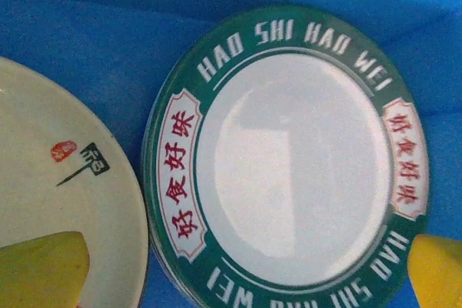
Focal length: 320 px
Prompt: Using the camera on my hand, how far up or down is the plastic bin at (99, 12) from where I point? In cm, please. Digits only. Positive means down.
Response: -5.2

Prompt: how far till the fingertips are even with the plate at (286, 168)
In cm, please. Digits only.
Response: 10.3

Prompt: which way to nudge the arm for the plate at (286, 168), left or right
Response: right

Prompt: Along the gripper's pointing direction, would the plastic bin lie beyond a 20 cm advance? Reply YES or NO.
Response: NO

Prompt: Need the left-right offset of the plastic bin wrt the fingertips. In cm, please. Digits only. Count right as positive.
Response: -8.0

